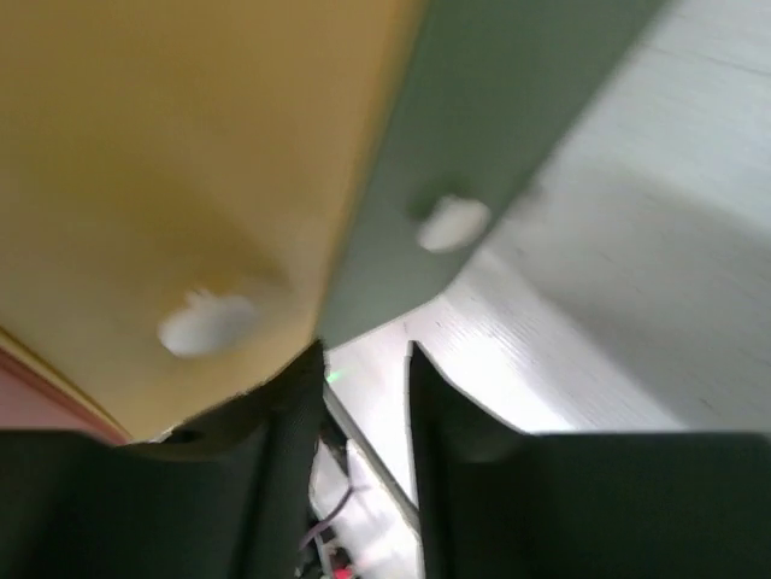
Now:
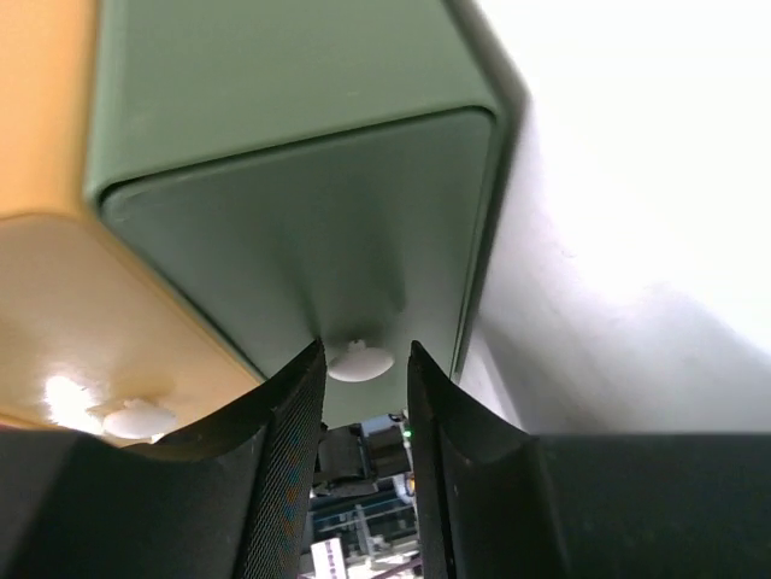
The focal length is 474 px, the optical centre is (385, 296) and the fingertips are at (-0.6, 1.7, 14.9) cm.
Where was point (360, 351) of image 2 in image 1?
[450, 207]
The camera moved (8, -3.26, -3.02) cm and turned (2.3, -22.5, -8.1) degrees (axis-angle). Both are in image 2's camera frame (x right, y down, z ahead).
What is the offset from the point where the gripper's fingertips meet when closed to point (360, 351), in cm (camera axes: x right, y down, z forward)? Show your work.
Same point in image 1: (450, 207)
Lens distortion: small
Corrected for the turn = (450, 207) rotated by (-2.3, 22.5, 8.1) degrees = (673, 241)
Shift in x = 673 - 360 = 313 px
Pixels from centre = 673 - 385 = 288 px
Depth = (focal length · move right - pixels from centre · move ahead) / shift = (474 · 8 - 288 · (-3.02)) / 313 = (3792 - (-869.76)) / 313 = 4661.76 / 313 = 14.9 cm
Right of the camera = (x - centre x) · depth / focal length = (360 - 385) · 14.9 / 474 = -0.8 cm
Down from the camera = (y - centre y) · depth / focal length = (351 - 296) · 14.9 / 474 = 1.7 cm
From the fingertips = (right, down, depth) - fingertips = (-0.8, 1.7, 14.9) - (-0.6, 1.7, 14.9) = (-0.2, 0.0, 0.0) cm
Is that point where the fingertips would close? yes
